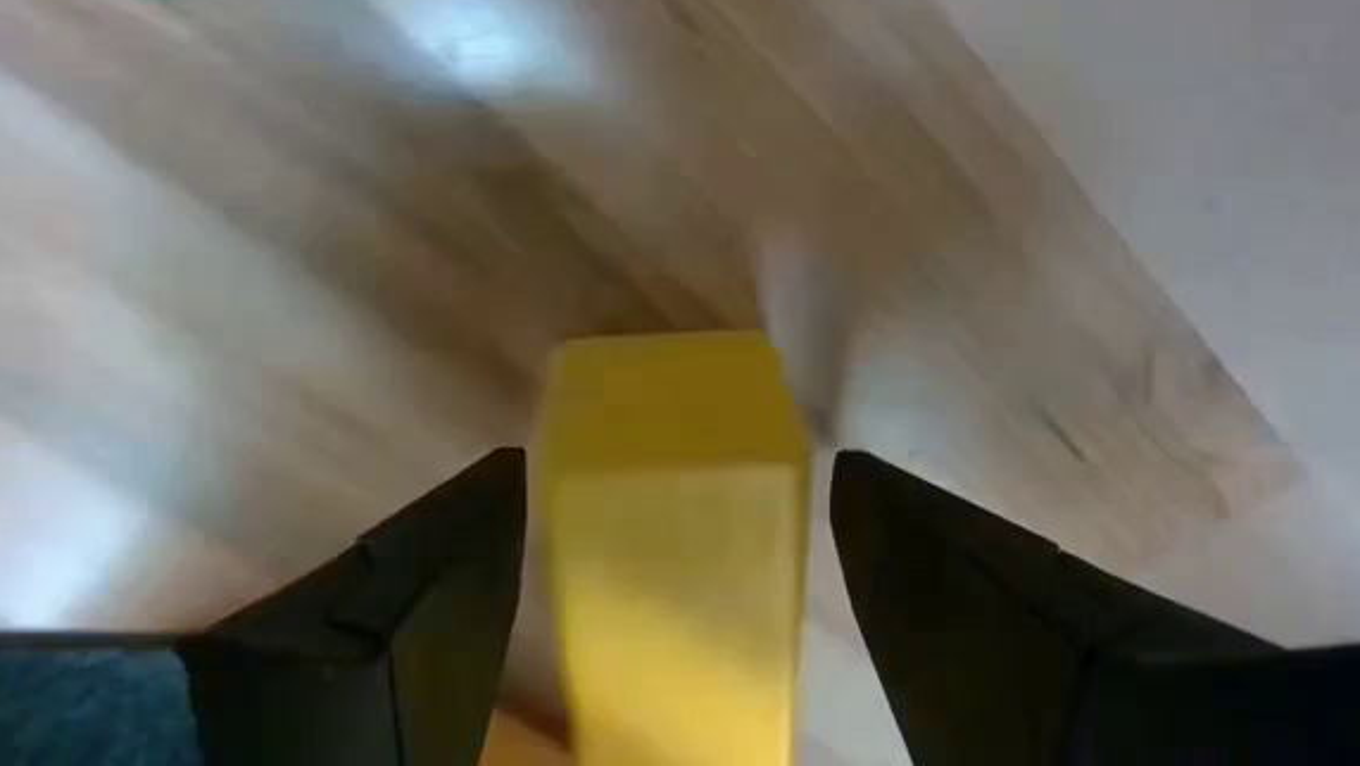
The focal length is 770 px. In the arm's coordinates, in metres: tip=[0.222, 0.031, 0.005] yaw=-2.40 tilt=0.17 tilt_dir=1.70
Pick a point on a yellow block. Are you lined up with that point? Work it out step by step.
Yellow block: pixel (671, 515)
Spot straight below the gripper: (682, 478)
Gap right in the picture ≈ -0.001 m
Gap up in the picture ≈ 0.009 m, ignoring height (the point only appears below the landing spot because of the viewpoint)
Picture right, in the arm's axes = (cos(yaw), sin(yaw)) = (cos(-2.40), sin(-2.40)) = (-0.737, -0.675)
Picture up, in the arm's axes = (-sin(yaw), cos(yaw)) = (0.675, -0.737)
Move = gap right · picture right + gap up · picture up = -0.001 · (-0.737, -0.675) + 0.009 · (0.675, -0.737) = (0.007, -0.006) m
Target = tip + move = (0.222, 0.031) + (0.007, -0.006) = (0.229, 0.025) m
Distance to move = √(0.007² + (-0.006)²) = 0.009 m
Lined up (within 0.02 m)? 0.009 < 0.02, so yes
